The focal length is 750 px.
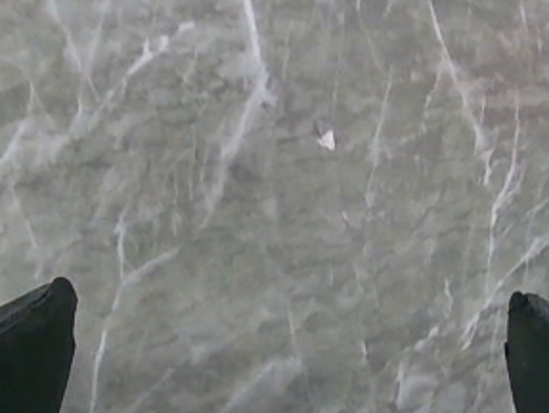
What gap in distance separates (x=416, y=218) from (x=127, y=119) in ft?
0.50

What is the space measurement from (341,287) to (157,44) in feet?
0.47

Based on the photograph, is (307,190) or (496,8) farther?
(496,8)

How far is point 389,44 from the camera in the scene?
395mm

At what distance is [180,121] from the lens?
34.6 cm

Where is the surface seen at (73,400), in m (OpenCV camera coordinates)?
(-0.082, 0.079, 0.310)

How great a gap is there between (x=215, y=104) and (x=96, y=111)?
55mm

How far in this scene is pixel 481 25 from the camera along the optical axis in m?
0.42

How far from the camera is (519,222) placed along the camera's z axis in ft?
1.34

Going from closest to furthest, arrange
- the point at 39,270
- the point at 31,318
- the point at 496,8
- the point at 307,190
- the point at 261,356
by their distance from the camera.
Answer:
the point at 31,318 < the point at 39,270 < the point at 261,356 < the point at 307,190 < the point at 496,8

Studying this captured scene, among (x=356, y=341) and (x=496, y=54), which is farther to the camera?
(x=496, y=54)

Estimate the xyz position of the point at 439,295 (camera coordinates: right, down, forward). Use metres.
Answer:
(0.085, 0.046, 0.381)

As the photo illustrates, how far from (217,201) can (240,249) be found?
24 mm

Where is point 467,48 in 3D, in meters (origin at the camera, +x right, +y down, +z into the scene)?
(0.108, -0.088, 0.414)

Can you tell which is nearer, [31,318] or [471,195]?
[31,318]

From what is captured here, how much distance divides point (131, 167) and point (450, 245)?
0.553ft

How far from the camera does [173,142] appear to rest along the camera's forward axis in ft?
1.13

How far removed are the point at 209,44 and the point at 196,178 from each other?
6.5cm

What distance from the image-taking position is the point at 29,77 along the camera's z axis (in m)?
0.33

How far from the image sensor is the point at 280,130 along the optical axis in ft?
1.19

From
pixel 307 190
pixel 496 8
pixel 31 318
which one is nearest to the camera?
pixel 31 318

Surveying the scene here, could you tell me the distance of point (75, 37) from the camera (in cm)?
33.6

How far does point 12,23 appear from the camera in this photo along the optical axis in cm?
32.7
